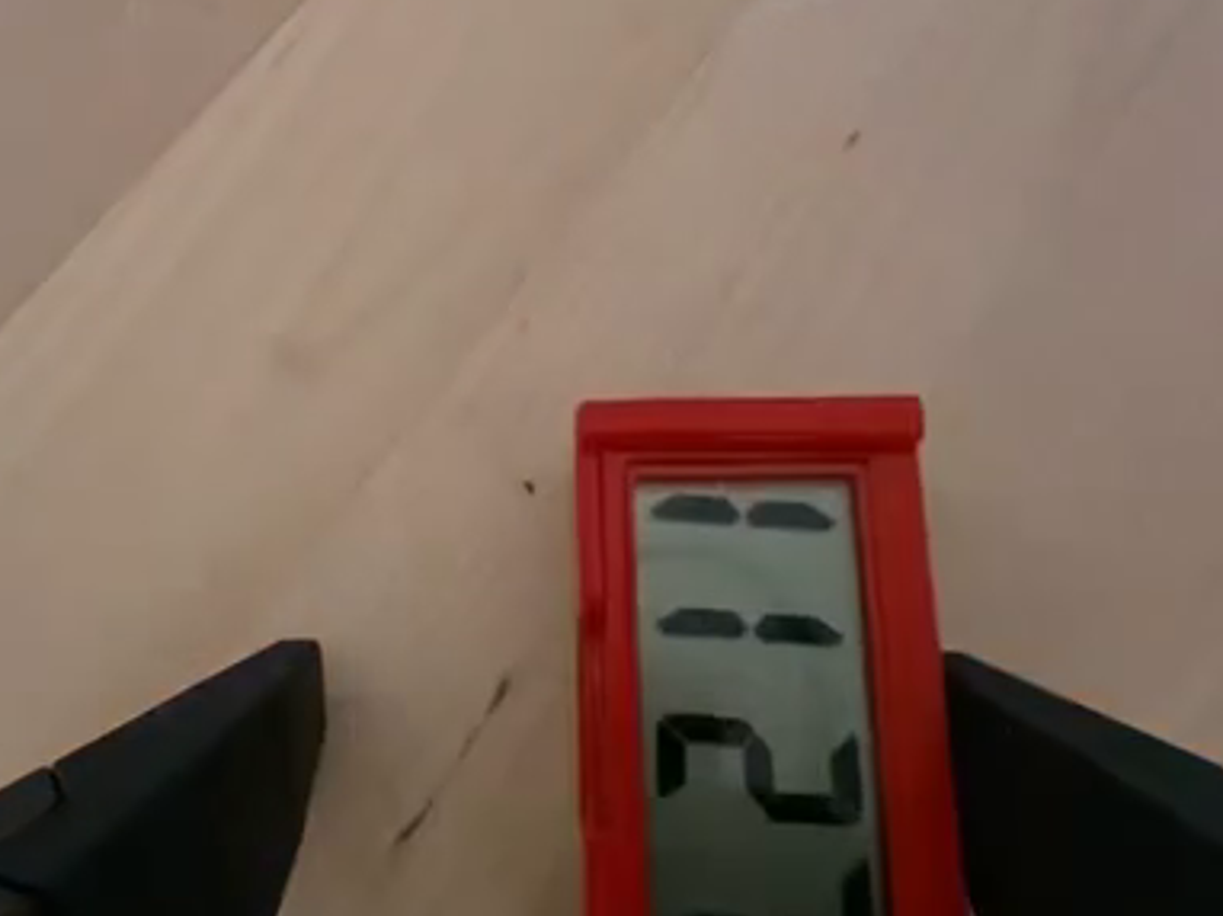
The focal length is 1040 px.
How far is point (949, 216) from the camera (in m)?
0.123
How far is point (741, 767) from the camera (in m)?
0.096
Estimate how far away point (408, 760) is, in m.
0.108
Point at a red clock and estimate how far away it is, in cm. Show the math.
Position in the image: (769, 722)
Edges: (581, 744), (946, 733)
Size in pixels = sqrt((946 - 581)^2 + (744 - 733)^2) = 365 px
Physical size: about 3.4 cm
Depth = focal length * physical size / size in pixels = 1040 * 3.4 / 365 = 9.7 cm
